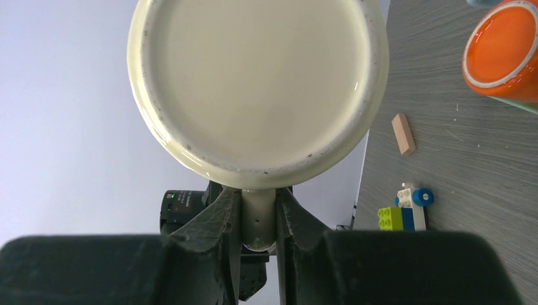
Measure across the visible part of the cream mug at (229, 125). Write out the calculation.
Physical size ≈ 8.4 cm
Edge pixels: (147, 125), (370, 125)
Size in the image = 370 − 147 = 223 px
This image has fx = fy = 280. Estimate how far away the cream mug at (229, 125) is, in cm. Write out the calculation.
Distance = focal length × physical size / size in the image = 280 × 8.4 / 223 = 10.5 cm
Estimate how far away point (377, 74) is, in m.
0.101
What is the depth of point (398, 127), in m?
0.495
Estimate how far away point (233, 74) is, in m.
0.101
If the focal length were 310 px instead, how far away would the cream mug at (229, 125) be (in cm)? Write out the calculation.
Distance = focal length × physical size / size in the image = 310 × 8.4 / 223 = 11.7 cm
